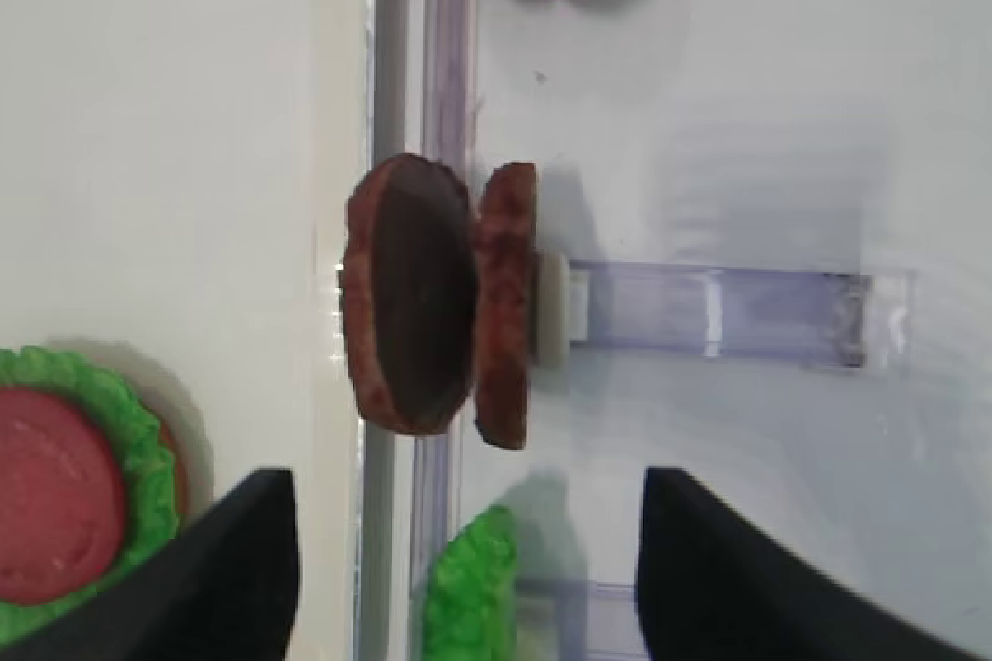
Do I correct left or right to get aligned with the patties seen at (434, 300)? left
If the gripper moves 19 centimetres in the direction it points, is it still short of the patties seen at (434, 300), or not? no
